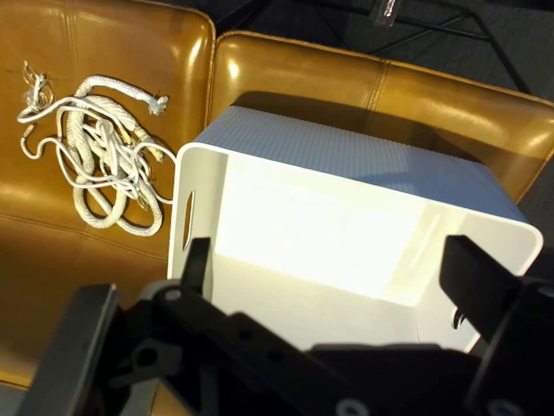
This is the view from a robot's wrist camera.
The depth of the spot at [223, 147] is 17.4 inches.
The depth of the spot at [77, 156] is 26.5 inches.
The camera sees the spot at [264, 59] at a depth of 21.6 inches.
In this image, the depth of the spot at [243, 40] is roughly 21.5 inches.
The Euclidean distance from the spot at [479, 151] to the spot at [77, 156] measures 23.3 inches.
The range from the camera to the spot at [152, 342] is 4.1 inches.
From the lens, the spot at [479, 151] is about 21.6 inches away.
